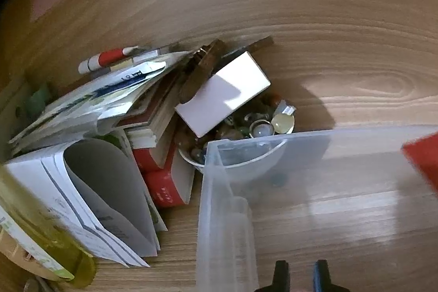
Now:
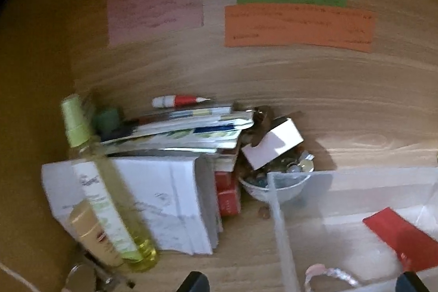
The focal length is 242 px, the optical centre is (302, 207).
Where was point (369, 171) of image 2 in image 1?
[385, 131]
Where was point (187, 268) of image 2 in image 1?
[123, 284]
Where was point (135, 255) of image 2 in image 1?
[65, 273]
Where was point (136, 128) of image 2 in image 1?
[45, 108]
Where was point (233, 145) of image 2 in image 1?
[129, 108]
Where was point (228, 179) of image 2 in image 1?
[155, 158]
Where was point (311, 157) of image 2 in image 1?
[290, 110]
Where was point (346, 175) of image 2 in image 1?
[345, 137]
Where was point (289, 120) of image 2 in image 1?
[246, 55]
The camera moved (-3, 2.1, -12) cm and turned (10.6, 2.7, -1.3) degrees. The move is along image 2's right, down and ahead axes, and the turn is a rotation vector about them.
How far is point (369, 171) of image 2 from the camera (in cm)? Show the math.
Same point in image 1: (385, 131)
Lens distortion: too large to triangulate
Depth ≈ 29.7 cm
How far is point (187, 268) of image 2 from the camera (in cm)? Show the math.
Same point in image 1: (123, 284)
Lens distortion: too large to triangulate
Depth ≈ 26.2 cm
